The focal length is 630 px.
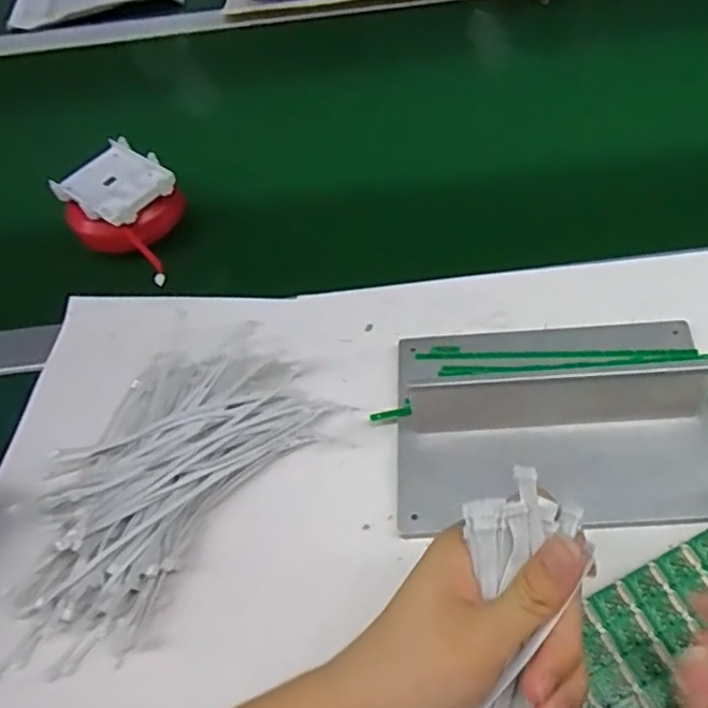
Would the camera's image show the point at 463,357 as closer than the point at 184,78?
Yes

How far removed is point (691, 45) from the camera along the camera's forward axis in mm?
728

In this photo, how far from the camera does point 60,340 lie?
49.2cm

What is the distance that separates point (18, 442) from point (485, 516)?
337mm

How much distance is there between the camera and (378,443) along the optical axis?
40.4 cm

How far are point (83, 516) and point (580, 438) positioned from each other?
0.295 meters

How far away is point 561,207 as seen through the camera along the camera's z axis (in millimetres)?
663

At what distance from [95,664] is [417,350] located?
260 millimetres

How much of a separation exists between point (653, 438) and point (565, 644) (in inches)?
7.05

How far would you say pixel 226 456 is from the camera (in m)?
0.405

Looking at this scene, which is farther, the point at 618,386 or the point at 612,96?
the point at 612,96

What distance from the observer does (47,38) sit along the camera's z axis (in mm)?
743

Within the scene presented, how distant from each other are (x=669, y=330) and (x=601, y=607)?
196mm

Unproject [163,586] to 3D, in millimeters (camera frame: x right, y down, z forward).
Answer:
(-104, 131, 372)

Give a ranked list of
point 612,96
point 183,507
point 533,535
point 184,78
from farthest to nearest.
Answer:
point 184,78
point 612,96
point 183,507
point 533,535

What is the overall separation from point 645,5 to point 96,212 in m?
0.643

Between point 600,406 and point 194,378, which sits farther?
point 194,378

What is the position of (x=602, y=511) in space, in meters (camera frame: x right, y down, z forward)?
(0.147, 0.094, 0.354)

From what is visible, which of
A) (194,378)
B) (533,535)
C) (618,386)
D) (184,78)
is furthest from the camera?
(184,78)

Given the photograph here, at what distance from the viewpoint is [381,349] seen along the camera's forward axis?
453 millimetres

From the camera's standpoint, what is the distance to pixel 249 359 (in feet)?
1.435

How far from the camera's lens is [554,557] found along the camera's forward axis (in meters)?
0.234

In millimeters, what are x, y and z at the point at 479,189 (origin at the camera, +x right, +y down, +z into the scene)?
(136, -173, 666)
